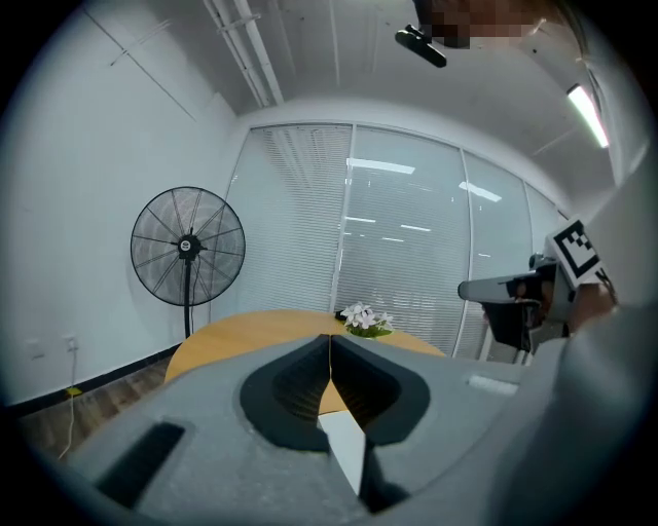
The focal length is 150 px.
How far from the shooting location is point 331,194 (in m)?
1.16

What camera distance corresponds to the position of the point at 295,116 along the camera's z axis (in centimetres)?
124.7

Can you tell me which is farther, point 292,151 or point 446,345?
point 292,151

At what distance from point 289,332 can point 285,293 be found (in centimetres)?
53.6

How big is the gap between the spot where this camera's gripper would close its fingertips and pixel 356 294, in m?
1.02

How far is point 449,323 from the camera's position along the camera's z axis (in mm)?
1021

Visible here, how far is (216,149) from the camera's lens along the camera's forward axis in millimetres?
1156

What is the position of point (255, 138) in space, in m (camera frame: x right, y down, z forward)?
(-0.750, -1.245, 1.268)

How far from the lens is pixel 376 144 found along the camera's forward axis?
3.855ft

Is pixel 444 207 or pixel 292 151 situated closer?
pixel 444 207

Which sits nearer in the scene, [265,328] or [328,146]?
[265,328]

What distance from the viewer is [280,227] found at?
117.1 cm

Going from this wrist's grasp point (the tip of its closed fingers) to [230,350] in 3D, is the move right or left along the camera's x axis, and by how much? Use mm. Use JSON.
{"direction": "left", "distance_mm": 308}

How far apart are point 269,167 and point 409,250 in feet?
4.49

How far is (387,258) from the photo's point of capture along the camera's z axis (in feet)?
3.60

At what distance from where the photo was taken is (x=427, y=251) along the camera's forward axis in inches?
42.55

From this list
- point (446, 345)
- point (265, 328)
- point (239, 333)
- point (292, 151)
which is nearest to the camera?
point (239, 333)

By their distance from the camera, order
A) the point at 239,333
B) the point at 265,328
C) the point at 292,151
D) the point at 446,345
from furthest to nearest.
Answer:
the point at 292,151 → the point at 446,345 → the point at 265,328 → the point at 239,333

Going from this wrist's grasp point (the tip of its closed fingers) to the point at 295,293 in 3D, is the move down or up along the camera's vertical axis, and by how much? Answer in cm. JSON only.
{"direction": "down", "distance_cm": 20.4}

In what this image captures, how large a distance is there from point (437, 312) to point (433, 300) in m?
0.11

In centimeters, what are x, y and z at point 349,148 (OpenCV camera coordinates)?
(18.1, -97.3, 118.8)

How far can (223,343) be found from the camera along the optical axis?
41.4 cm

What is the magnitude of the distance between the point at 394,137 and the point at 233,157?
1.57 m

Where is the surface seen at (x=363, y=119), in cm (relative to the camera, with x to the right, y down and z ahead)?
(34.4, -137.6, 120.3)

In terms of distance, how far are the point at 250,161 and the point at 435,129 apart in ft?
6.31

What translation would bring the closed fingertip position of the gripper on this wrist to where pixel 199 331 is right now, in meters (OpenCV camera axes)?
(-0.471, 0.209, 0.325)

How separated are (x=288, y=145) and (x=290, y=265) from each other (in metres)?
1.12
